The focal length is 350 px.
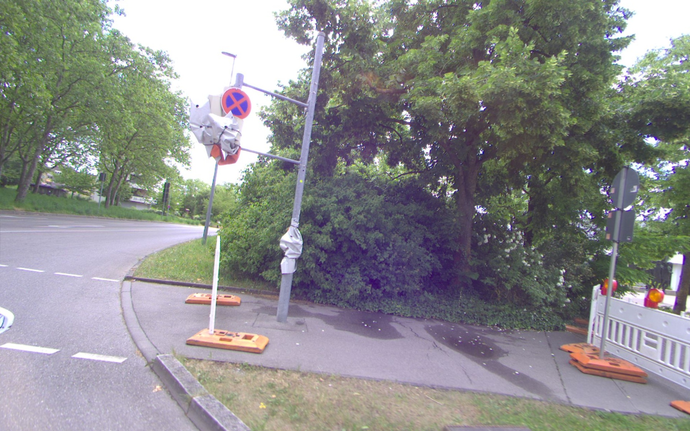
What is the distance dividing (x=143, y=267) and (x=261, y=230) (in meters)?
2.82

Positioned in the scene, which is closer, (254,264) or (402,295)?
(254,264)

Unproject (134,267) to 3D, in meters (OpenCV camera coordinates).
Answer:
(-4.73, 0.90, 7.90)

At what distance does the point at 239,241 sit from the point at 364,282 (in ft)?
10.7

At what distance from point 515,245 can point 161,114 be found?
25509mm

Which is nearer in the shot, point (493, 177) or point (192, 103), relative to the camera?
point (192, 103)

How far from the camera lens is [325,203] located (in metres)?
7.25

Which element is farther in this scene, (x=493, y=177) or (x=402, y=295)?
(x=493, y=177)

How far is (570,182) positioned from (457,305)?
5221 millimetres

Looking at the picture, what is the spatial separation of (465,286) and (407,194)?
146 inches

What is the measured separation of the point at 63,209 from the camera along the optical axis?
898 inches

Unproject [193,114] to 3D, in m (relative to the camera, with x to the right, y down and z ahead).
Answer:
(-1.98, -1.37, 4.58)

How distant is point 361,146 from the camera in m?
11.0

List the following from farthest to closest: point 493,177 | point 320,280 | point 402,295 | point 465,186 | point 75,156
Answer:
1. point 75,156
2. point 493,177
3. point 465,186
4. point 402,295
5. point 320,280

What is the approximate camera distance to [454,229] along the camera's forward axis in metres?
8.64

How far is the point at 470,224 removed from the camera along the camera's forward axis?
931 cm

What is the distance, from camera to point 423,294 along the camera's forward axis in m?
8.97

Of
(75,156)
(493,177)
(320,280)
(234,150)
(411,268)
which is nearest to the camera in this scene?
(234,150)

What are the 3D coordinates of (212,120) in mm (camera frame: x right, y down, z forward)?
(-1644, -1243, 4360)

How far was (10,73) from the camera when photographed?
1371cm

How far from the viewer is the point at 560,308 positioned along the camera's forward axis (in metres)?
8.95

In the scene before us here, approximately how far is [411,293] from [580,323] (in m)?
5.01

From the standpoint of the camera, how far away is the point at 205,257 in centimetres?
1125
